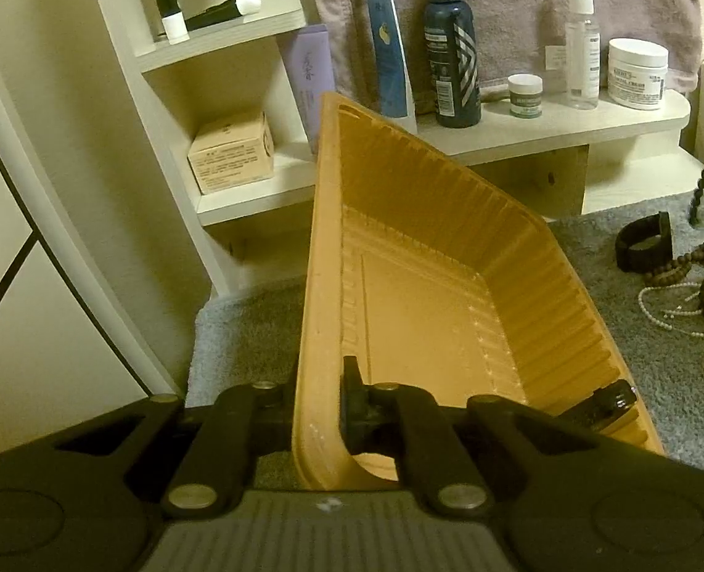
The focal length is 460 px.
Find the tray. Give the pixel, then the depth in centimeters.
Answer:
(464, 294), 32.8 centimeters

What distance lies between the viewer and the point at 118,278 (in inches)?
18.77

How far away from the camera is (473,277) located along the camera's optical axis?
359mm

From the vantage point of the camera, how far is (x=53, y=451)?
6.3 centimetres

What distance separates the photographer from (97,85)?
13.53 inches

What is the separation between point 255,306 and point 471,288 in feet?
0.585

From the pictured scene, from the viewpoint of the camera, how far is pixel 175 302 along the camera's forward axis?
52.4 cm

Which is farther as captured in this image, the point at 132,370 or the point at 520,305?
the point at 132,370

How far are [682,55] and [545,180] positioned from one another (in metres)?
0.237

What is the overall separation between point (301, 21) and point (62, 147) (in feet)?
0.900

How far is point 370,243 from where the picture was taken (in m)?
0.297

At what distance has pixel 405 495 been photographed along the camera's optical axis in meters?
0.064

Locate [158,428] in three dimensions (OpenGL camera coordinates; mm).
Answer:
(-35, -27, -76)

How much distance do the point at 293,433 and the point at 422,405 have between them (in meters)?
0.028

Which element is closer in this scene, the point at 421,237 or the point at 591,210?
the point at 421,237

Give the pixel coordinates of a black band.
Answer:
[646, 242]

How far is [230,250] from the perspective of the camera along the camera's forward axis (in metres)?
0.403

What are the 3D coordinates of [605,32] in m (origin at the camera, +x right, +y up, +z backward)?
(0.255, 0.243, -0.352)

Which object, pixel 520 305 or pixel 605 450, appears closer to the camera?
pixel 605 450
